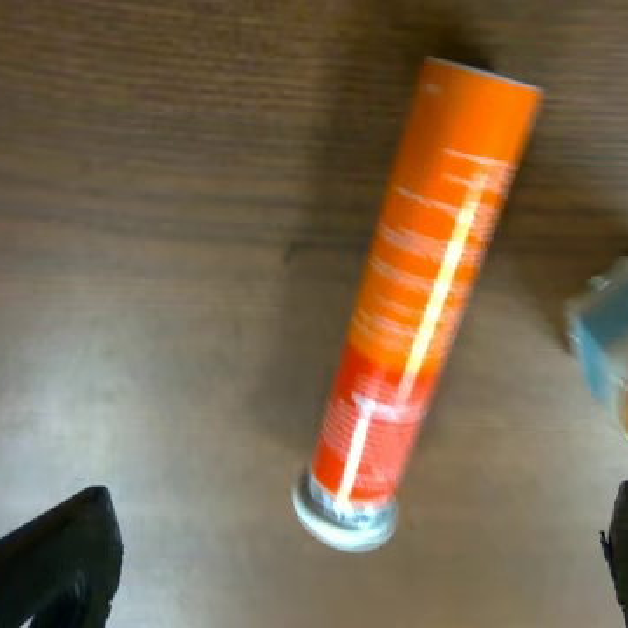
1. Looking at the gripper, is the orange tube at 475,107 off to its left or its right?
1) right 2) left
1
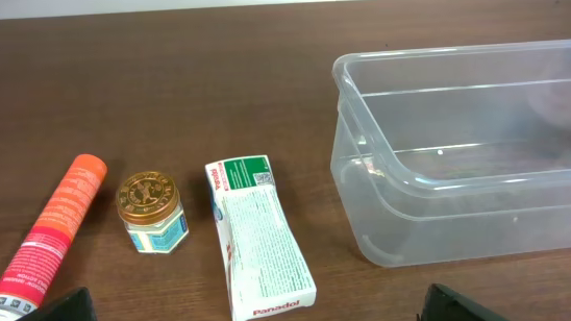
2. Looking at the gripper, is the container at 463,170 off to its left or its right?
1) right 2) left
1
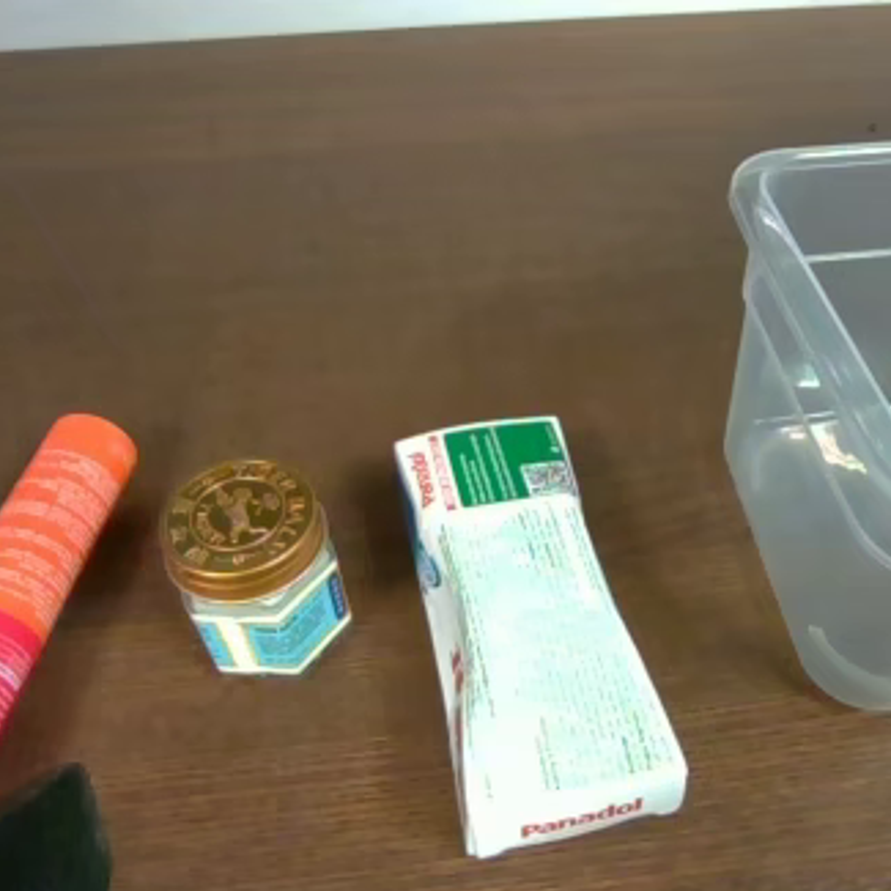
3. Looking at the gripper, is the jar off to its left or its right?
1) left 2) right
1
